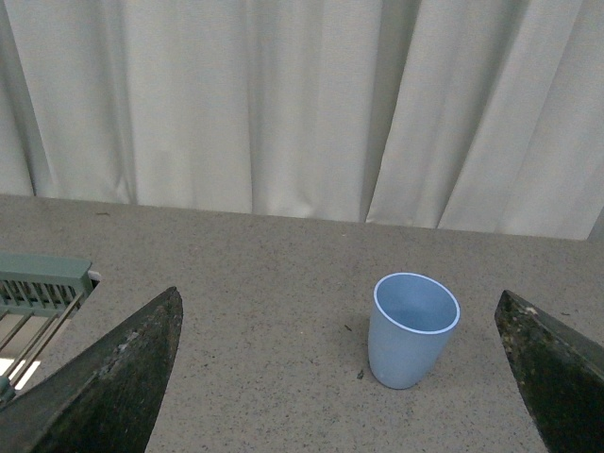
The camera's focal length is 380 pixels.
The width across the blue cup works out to 70 mm.
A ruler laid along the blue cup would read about 115 mm.
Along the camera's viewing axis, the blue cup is 403 mm out.
